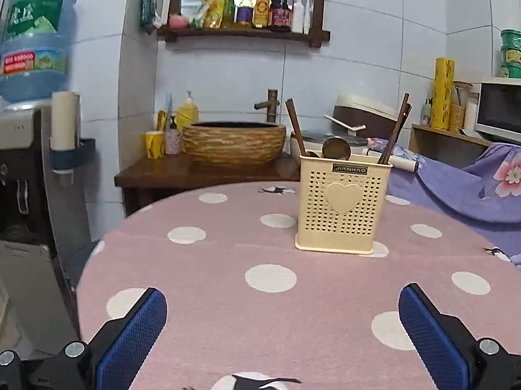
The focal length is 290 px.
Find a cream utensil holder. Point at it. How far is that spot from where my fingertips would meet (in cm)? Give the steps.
Where the fingertips would meet: pixel (283, 280), depth: about 13.1 cm
Cream utensil holder: pixel (340, 193), depth: about 43.3 cm
Ahead = object depth - fingertip depth = 43.3 - 13.1 = 30.2 cm
Right of the fingertips: about 8.6 cm
Down from the fingertips: about -5.3 cm
Straight-line distance = sqrt(ahead^2 + right^2 + down^2) = sqrt(30.2^2 + 8.6^2 + (-5.3)^2) = 31.8 cm
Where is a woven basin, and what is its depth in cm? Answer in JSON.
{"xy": [207, 142], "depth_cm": 88.2}
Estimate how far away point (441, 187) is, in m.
0.87
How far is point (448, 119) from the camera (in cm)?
118.9
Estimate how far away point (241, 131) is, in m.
0.87
